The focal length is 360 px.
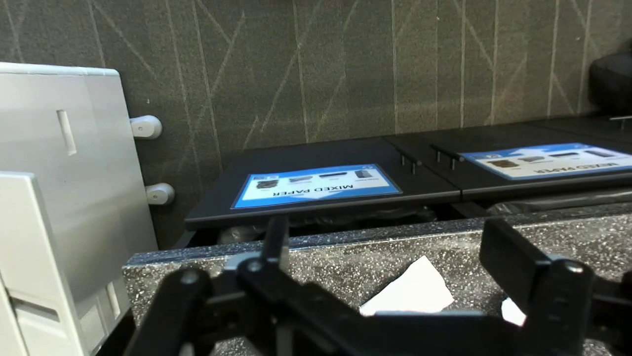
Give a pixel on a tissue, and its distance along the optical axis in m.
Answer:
[415,291], 0.408 m

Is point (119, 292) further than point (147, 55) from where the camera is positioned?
No

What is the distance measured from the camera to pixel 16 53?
1.126m

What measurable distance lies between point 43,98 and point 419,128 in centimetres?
105.4

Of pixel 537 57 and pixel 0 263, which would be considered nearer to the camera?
pixel 0 263

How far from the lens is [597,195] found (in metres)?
0.594

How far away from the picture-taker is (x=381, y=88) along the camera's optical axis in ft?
3.970

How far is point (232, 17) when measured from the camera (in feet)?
3.712

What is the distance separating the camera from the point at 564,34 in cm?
119.4

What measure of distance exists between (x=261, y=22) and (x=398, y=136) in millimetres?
565

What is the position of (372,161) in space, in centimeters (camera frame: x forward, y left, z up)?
(84.7, -12.8, 4.2)

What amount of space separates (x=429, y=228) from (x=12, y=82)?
80.5 centimetres

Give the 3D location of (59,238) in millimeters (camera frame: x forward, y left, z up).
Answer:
(783, 558, -126)

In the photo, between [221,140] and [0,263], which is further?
[221,140]

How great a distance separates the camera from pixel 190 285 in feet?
0.332

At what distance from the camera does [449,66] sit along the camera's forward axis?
1.205 metres

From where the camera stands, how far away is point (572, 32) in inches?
46.99

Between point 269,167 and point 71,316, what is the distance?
23.05 inches
